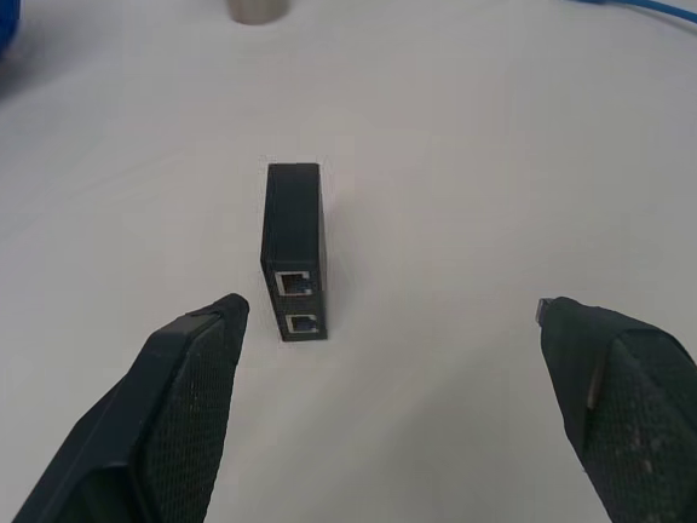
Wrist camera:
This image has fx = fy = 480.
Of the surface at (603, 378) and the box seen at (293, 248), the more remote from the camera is the box seen at (293, 248).
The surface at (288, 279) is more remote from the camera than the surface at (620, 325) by 8.6 centimeters.
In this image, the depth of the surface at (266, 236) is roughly 16.3 centimeters.
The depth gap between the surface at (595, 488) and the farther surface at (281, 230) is 8.7 centimeters.
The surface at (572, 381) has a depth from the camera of 8.5 centimeters.
